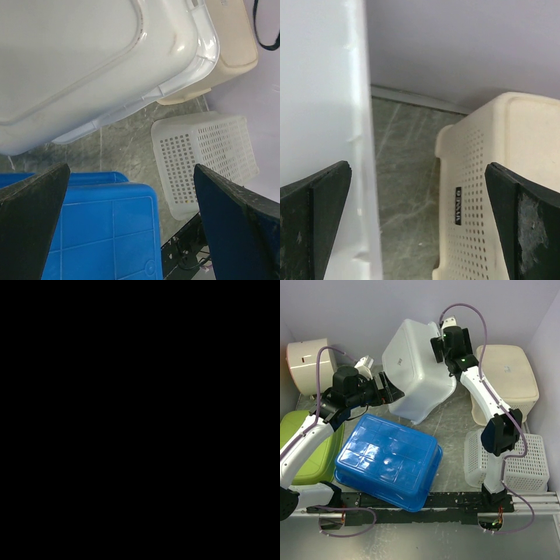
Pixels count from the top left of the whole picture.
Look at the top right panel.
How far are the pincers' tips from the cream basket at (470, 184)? 196 millimetres
